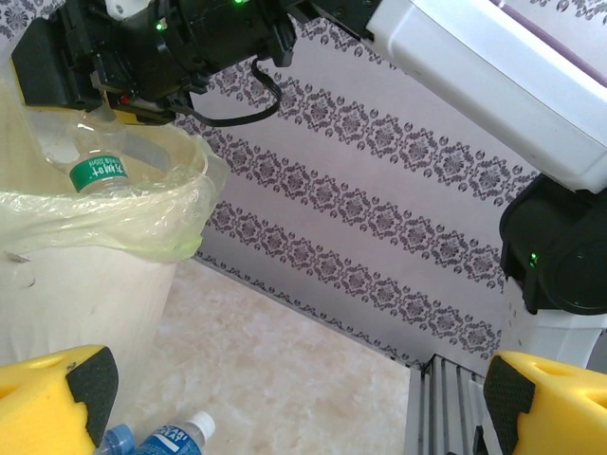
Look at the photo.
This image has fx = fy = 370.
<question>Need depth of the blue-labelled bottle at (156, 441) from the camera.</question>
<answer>35 cm, roughly.</answer>
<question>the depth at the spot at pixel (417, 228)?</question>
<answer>I'd estimate 64 cm.</answer>
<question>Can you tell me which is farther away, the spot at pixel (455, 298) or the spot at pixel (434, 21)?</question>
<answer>Looks like the spot at pixel (455, 298).</answer>
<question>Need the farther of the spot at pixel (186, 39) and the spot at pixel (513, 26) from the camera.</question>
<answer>That would be the spot at pixel (186, 39).</answer>
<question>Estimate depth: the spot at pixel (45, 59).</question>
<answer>Its depth is about 25 cm.</answer>
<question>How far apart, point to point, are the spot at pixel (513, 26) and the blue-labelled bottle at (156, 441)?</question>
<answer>Looks like 43 cm.</answer>
